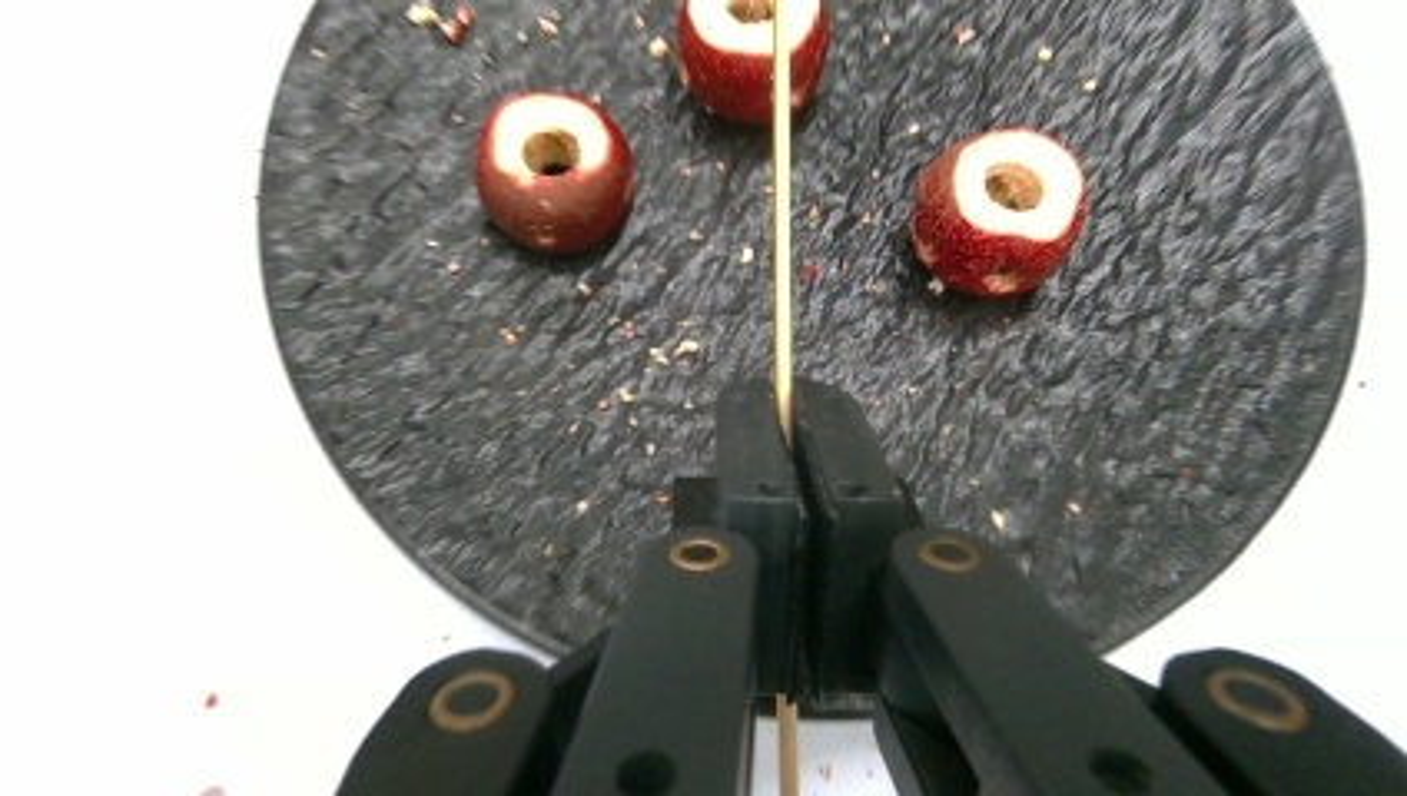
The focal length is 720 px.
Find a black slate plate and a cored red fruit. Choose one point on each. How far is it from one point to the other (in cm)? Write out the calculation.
Black slate plate: at (1100, 409), depth ≈ 13.2 cm
Cored red fruit: at (555, 167), depth ≈ 14.1 cm
Gap in the image plane ≈ 11.2 cm
Depth gap = 14.1 - 13.2 = 0.9 cm
Straight-line distance = sqrt(gap in the image plane^2 + depth gap^2) = sqrt(11.2^2 + 0.9^2) = 11.2 cm
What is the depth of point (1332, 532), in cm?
13.9
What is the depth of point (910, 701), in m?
0.070
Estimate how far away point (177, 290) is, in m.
0.154
